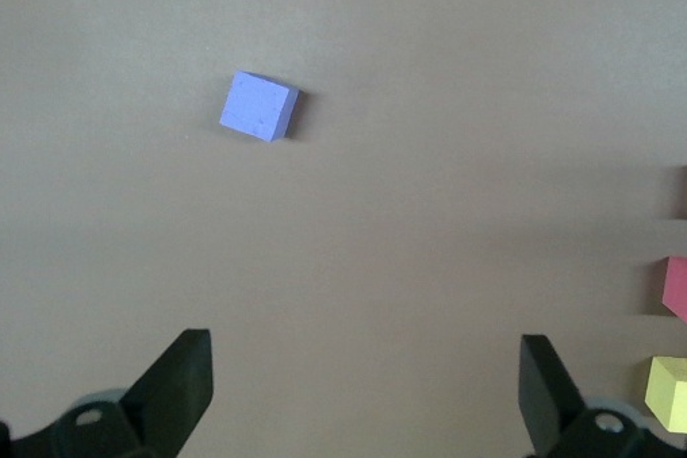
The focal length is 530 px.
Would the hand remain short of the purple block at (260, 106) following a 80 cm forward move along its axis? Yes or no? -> no
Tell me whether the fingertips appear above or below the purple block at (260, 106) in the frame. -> In the frame, the fingertips are below the purple block at (260, 106).
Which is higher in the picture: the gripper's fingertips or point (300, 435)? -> The gripper's fingertips are higher in the picture.
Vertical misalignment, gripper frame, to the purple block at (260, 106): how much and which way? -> The purple block at (260, 106) is 8.9 cm up.
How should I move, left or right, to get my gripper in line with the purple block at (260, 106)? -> left
